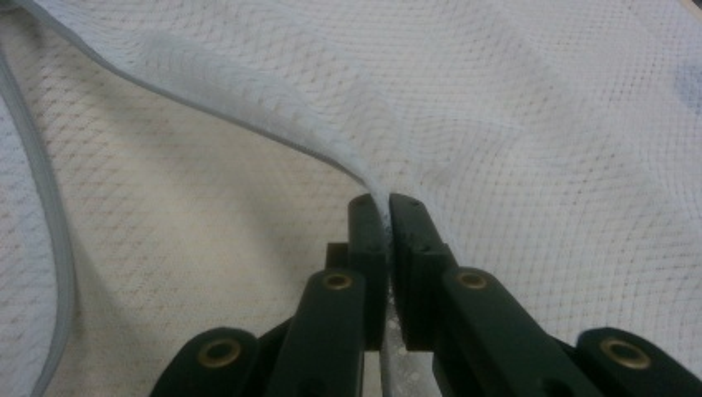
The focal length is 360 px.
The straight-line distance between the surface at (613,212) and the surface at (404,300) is 7.1 inches.
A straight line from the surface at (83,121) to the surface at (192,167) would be 1.9 inches long.
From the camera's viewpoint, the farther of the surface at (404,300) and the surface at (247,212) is the surface at (247,212).
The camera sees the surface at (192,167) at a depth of 6.4 inches.
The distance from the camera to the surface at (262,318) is 5.4 inches.
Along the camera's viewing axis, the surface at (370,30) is 8.4 inches out.
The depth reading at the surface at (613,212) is 7.8 inches.
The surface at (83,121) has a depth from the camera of 6.1 inches.
